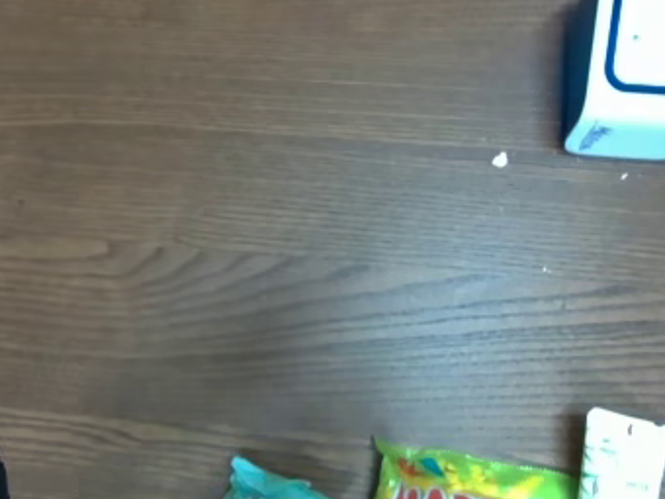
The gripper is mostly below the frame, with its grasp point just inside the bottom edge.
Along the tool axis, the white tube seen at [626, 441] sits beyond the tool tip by 0.238 m.
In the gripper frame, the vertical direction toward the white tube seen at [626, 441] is down.
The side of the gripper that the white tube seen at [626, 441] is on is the right.
